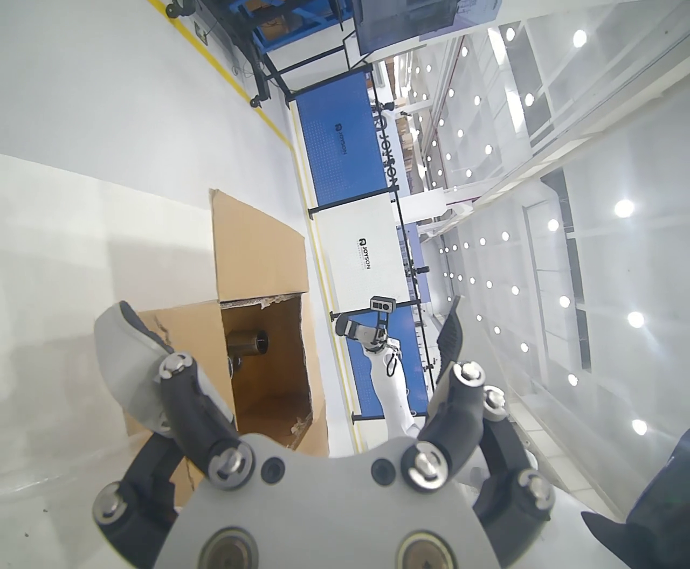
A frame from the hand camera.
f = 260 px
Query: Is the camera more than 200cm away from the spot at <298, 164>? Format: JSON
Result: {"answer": true}
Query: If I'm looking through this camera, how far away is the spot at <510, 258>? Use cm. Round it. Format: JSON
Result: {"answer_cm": 569}
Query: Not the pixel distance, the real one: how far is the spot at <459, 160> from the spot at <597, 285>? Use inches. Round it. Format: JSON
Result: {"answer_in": 166}
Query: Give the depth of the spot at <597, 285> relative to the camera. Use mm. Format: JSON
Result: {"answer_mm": 3885}
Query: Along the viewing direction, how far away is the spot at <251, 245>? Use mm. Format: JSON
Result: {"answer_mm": 328}
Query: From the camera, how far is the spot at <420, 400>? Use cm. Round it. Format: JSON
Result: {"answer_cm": 320}
